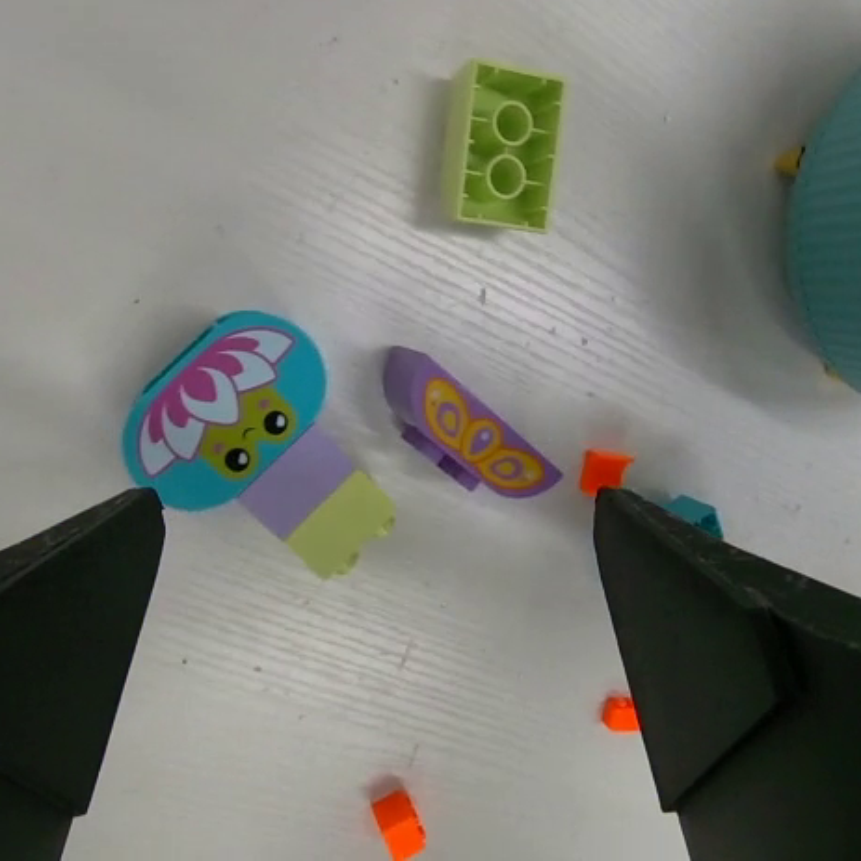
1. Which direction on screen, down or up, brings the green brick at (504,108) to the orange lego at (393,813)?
Down.
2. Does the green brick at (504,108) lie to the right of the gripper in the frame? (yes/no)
Yes.
